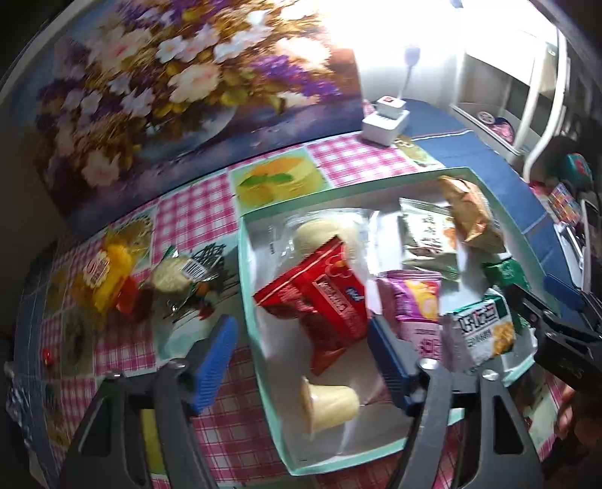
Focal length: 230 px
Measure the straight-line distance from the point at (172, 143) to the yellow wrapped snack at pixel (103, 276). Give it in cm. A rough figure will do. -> 22 cm
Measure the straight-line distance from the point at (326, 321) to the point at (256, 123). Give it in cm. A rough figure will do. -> 30 cm
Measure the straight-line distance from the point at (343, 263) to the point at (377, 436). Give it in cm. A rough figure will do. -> 14 cm
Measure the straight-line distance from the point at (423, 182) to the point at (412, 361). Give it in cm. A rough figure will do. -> 23 cm
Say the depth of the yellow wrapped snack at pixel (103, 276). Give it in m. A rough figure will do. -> 0.18 m
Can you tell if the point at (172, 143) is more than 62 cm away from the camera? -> no
